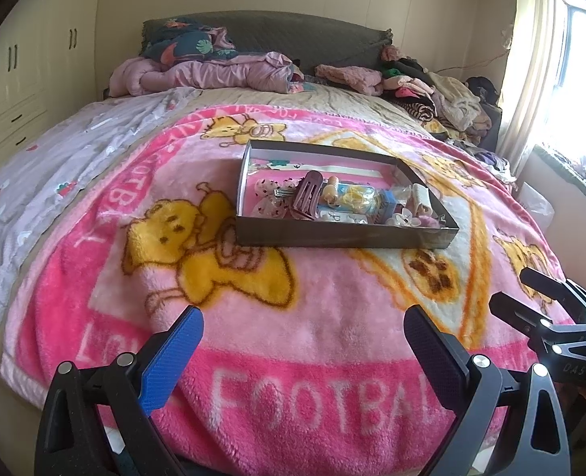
[INFO] the spot at (442, 182) farther than the spot at (327, 236) by (centimetres): 22.2
[INFO] further back: the spot at (367, 118) or the spot at (214, 313): spot at (367, 118)
[INFO] the spot at (467, 70) depth from viewpoint (centimetres): 149.6
